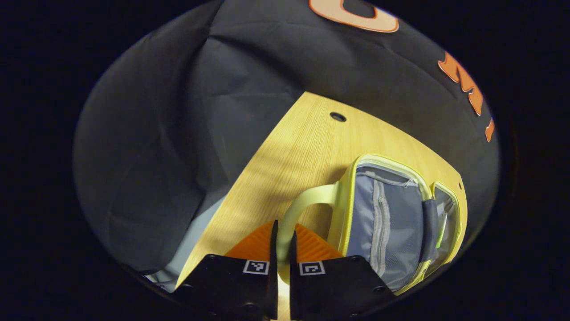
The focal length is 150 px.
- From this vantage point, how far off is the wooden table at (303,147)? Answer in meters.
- About 0.301 meters
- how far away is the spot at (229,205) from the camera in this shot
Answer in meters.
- About 0.186 meters
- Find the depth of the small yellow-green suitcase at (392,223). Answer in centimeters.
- About 16.4 centimeters
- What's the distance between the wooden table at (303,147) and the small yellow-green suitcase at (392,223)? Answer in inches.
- About 9.6 inches
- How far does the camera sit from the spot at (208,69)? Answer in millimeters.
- About 359 millimeters
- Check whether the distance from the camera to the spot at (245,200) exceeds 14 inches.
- No
